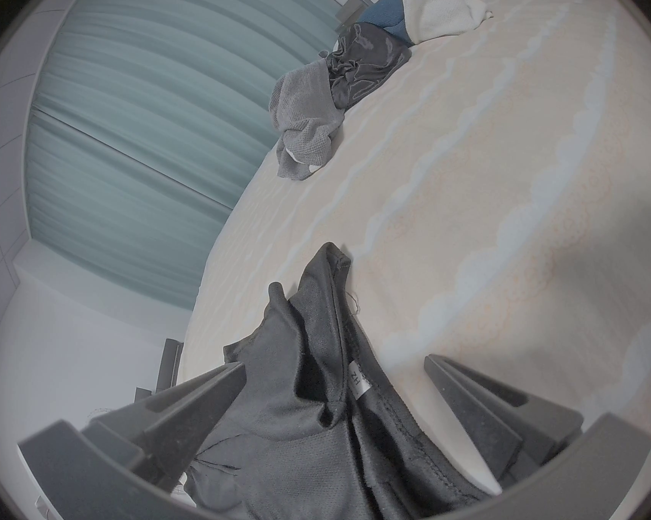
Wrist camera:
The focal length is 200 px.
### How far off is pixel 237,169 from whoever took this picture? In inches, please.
~51.2 inches

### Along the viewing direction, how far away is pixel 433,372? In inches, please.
~2.9 inches

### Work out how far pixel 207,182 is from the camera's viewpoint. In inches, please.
~50.7 inches

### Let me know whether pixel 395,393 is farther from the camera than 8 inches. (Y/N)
N

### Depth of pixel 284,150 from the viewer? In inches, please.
~13.2 inches

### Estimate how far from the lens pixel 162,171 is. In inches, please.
~43.7 inches

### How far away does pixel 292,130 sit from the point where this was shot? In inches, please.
~10.8 inches

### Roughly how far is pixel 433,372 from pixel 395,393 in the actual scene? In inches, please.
~1.0 inches

